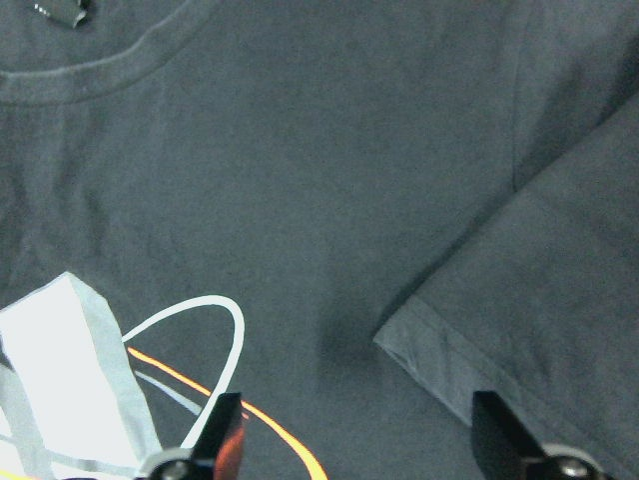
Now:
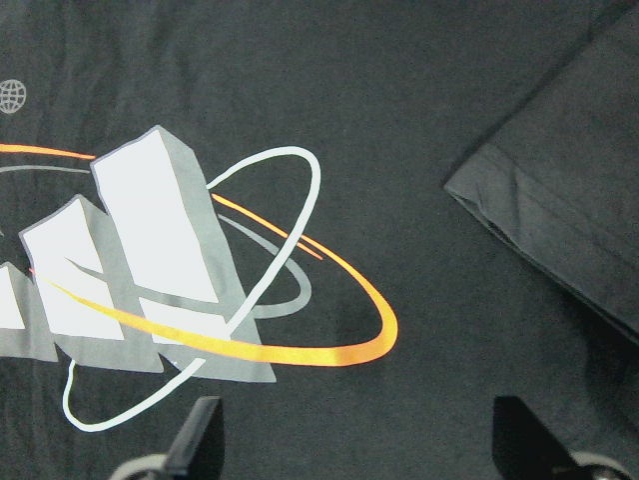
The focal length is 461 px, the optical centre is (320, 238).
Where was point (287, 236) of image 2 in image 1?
[209, 394]
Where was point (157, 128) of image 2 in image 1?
[66, 275]
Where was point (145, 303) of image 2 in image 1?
[58, 468]
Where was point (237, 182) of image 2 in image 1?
[154, 335]
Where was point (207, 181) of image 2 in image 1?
[122, 333]
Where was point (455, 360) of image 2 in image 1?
out of view
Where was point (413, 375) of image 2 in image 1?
out of view
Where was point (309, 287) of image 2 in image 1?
hidden
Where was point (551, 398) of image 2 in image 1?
out of view
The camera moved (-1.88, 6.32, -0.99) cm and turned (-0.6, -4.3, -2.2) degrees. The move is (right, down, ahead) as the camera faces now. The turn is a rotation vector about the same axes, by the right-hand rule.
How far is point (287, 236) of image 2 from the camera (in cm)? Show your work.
Match in image 1: (209, 394)
Lens distortion: small
With the camera's turn undone = (209, 394) rotated by (0.6, 4.3, 2.2) degrees = (240, 383)
Disparity in y = 383 − 236 = 147 px
Pixels from centre = 383 − 238 = 145 px
Depth = (focal length × move down − pixels from centre × move ahead) / disparity = (461 × 6.32 − 145 × (-0.99)) / 147 = (2913.52 − (-143.55)) / 147 = 3057.07 / 147 = 20.8 cm
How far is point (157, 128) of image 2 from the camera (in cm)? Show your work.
Match in image 1: (66, 275)
Lens distortion: small
With the camera's turn undone = (66, 275) rotated by (0.6, 4.3, 2.2) degrees = (108, 260)
Disparity in y = 260 − 128 = 132 px
Pixels from centre = 260 − 238 = 22 px
Depth = (focal length × move down − pixels from centre × move ahead) / disparity = (461 × 6.32 − 22 × (-0.99)) / 132 = (2913.52 − (-21.78)) / 132 = 2935.3 / 132 = 22.2 cm
